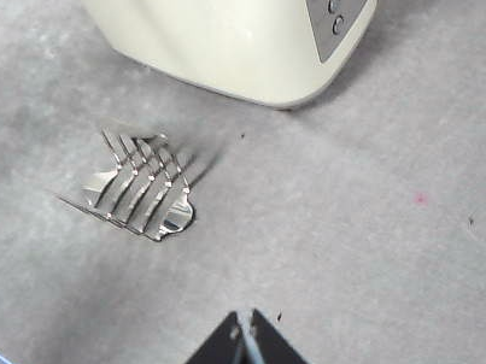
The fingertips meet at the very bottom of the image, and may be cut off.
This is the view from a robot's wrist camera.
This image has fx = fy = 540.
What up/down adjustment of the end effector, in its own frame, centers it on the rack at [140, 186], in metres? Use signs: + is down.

0.071

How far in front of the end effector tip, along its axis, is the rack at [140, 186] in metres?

0.344

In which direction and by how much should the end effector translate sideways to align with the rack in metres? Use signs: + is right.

-0.090

